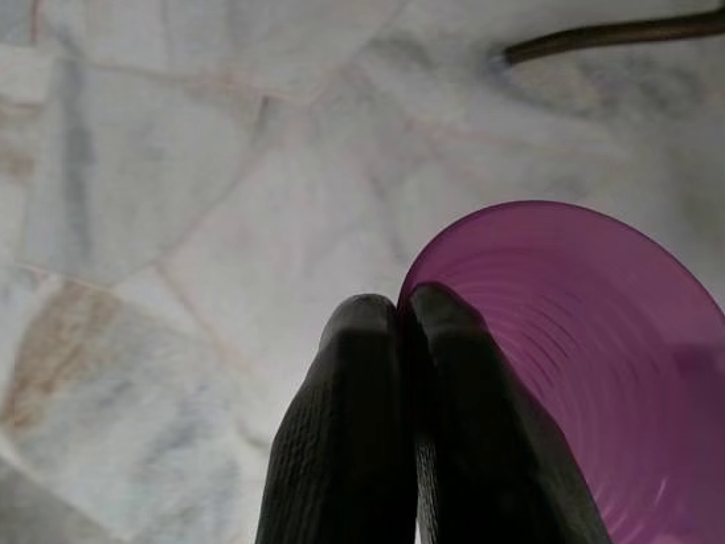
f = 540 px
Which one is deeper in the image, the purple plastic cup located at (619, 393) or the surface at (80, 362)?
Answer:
the surface at (80, 362)
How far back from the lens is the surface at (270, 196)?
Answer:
approx. 0.762 m
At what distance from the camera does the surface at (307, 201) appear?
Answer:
approx. 0.747 m
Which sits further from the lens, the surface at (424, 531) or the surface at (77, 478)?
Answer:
the surface at (77, 478)
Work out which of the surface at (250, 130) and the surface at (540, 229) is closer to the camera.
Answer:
the surface at (540, 229)
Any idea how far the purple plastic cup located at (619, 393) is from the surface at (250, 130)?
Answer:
approx. 0.724 m
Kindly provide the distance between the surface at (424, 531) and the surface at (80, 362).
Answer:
approx. 0.895 m
